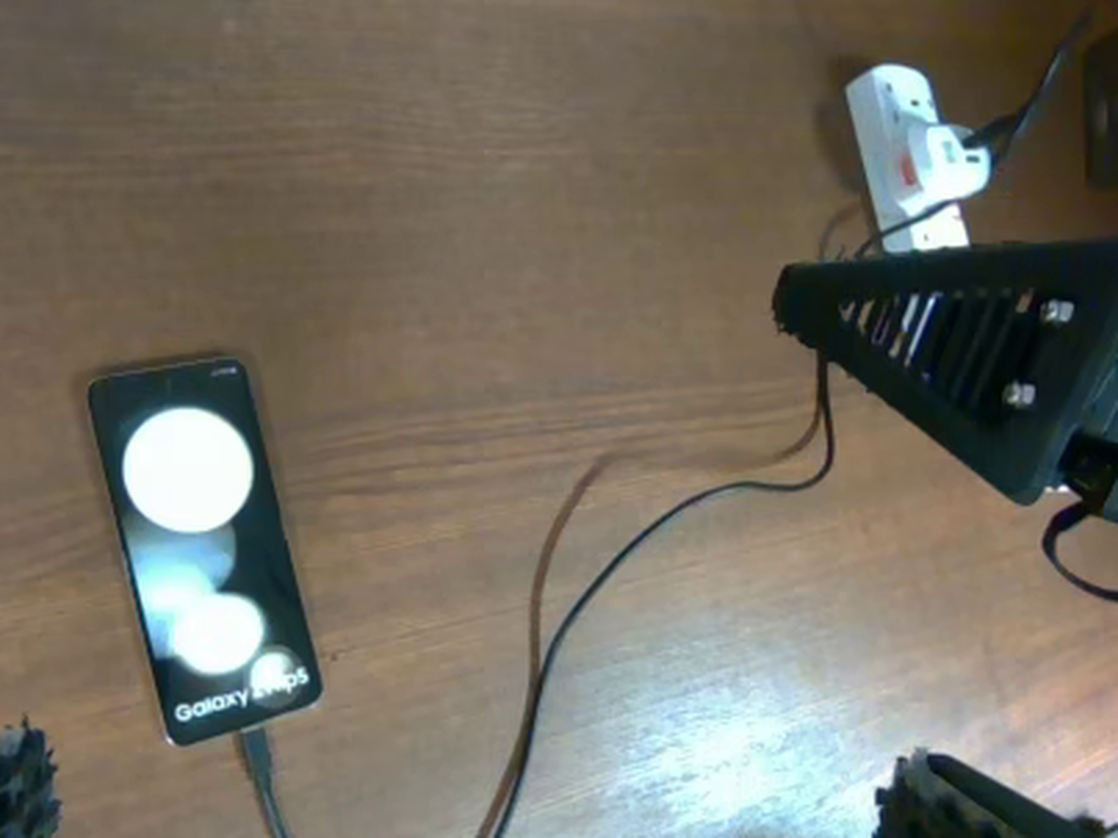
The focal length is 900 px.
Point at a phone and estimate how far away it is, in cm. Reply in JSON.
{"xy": [172, 410], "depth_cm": 40.3}
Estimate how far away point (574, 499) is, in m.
0.492
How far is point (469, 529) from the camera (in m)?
0.462
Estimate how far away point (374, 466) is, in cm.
44.6
